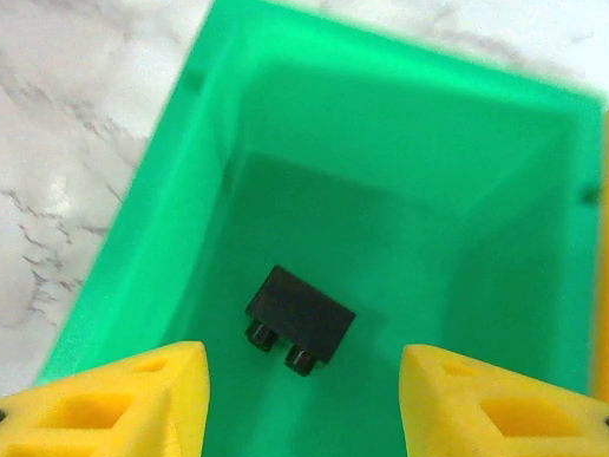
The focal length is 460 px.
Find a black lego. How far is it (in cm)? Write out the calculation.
Position in the image: (299, 319)
Edges: (254, 297), (335, 349)
Apparent size = sqrt((335 - 254)**2 + (349 - 297)**2) = 96 px
Physical size ~ 3.1 cm
Distance from the camera = focal length * physical size / apparent size = 460 * 3.1 / 96 = 14.9 cm
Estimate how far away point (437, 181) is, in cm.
18.2
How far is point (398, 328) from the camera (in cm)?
18.3
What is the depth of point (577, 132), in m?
0.130
